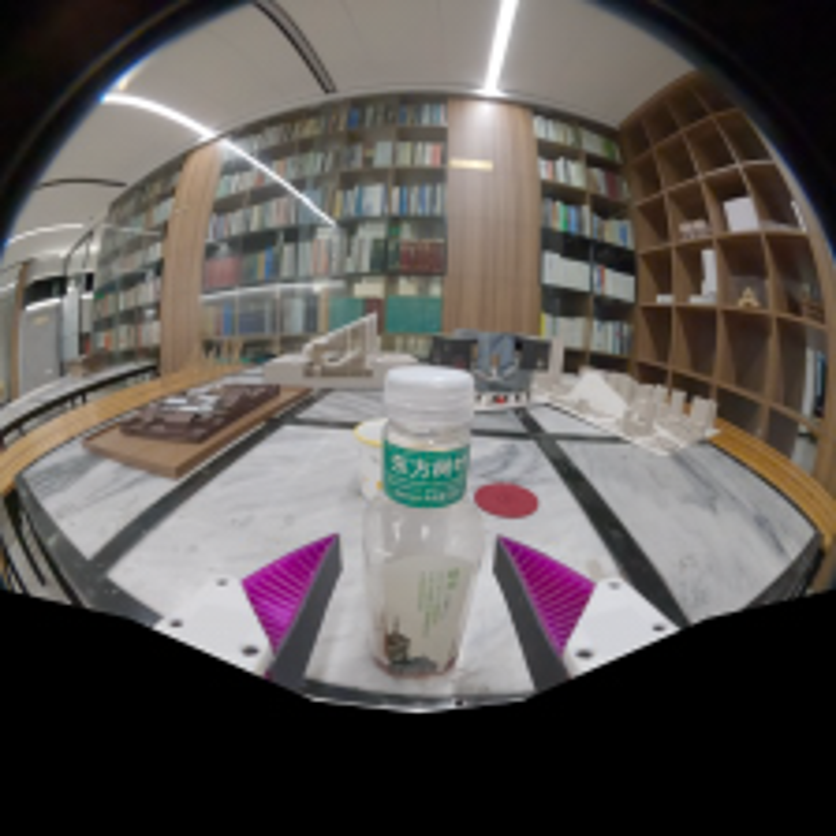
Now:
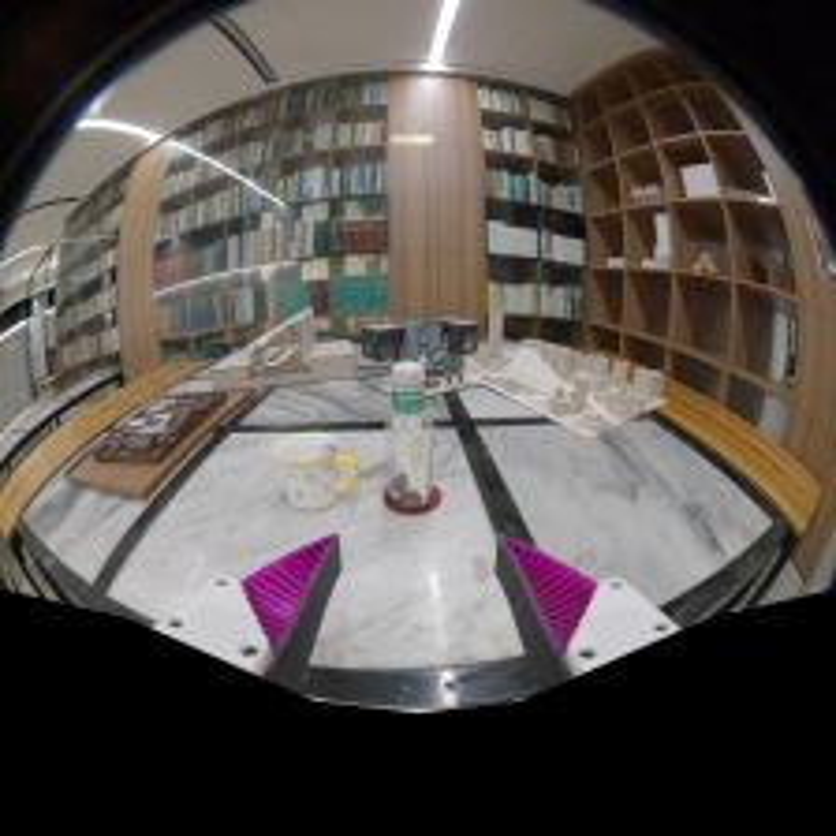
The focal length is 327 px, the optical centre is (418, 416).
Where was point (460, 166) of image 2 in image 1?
[518, 194]
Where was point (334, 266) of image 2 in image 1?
[389, 285]
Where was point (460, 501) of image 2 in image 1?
[558, 507]
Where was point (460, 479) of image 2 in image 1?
[553, 486]
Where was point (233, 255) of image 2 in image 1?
[287, 263]
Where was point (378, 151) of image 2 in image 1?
[438, 173]
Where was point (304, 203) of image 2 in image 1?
[362, 218]
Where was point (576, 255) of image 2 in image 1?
[626, 291]
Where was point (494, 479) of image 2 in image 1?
[587, 488]
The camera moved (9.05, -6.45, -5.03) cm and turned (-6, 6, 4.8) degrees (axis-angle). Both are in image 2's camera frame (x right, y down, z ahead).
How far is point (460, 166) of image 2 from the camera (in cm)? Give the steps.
In image 1: (518, 194)
Lens distortion: too large to triangulate
Depth ≈ 196.5 cm
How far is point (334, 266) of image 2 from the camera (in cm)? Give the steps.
In image 1: (389, 285)
Lens distortion: too large to triangulate
Depth ≈ 226.6 cm
